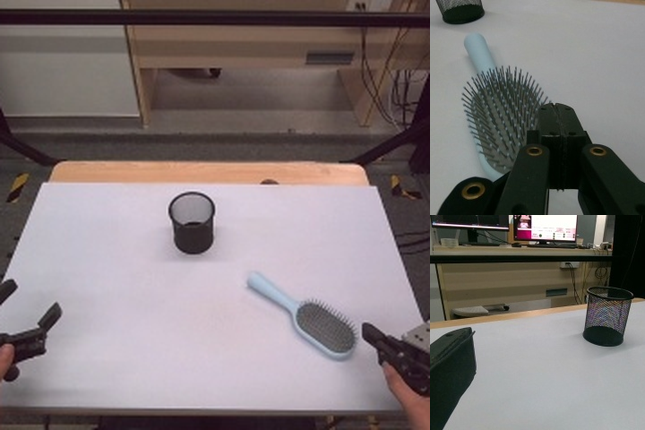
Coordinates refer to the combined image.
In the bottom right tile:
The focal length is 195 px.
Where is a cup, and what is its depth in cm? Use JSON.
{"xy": [607, 316], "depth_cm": 35.6}
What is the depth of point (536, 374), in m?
0.292
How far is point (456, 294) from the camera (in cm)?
137.8
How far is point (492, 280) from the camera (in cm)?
145.3
